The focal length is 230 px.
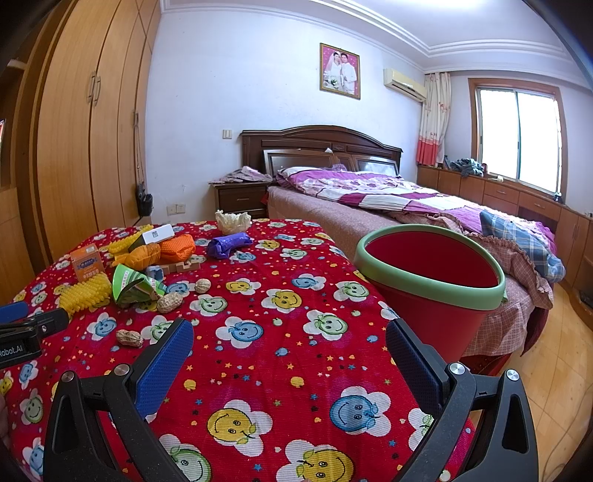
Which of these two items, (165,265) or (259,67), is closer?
(165,265)

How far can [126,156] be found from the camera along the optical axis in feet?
3.537

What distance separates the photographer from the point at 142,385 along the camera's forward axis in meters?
0.056

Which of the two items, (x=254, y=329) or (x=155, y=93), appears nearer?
(x=254, y=329)

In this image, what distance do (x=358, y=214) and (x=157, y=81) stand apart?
81.56 inches

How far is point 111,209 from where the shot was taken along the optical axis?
0.876 meters

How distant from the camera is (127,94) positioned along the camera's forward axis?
88.9cm

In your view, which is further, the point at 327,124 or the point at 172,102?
the point at 327,124

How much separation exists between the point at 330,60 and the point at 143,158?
220.5 centimetres

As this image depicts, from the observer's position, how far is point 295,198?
147.8 centimetres

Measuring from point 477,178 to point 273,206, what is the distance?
258.1 cm

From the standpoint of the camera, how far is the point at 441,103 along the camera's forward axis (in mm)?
2315

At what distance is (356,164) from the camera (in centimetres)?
237.9

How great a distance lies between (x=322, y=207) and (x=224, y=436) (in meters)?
1.198

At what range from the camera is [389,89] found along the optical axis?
7.474 feet

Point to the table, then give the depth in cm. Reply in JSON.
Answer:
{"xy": [282, 334], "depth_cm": 18.0}

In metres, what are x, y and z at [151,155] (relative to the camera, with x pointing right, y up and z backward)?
(-1.242, 0.869, -1.623)

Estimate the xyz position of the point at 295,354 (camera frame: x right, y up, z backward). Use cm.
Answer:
(0.3, -7.5, -15.8)
